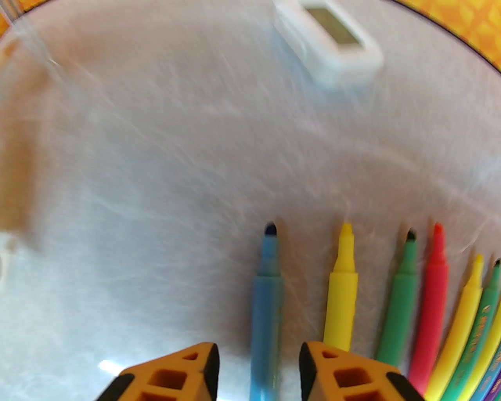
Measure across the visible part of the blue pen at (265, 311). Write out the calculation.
Actual span ≈ 1.4 cm
Opposite edges: (251, 311), (281, 312)
Apparent span = √((281 - 251)² + (312 - 311)²) = 30 px
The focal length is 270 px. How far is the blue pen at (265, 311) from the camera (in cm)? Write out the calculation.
Depth = focal length · actual span / apparent span = 270 · 1.4 / 30 = 12.6 cm
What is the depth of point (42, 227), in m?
0.132
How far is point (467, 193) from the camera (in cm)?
14.5
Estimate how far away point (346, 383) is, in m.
0.070
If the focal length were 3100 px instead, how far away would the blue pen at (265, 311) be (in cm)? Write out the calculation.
Depth = focal length · actual span / apparent span = 3100 · 1.4 / 30 = 144.7 cm
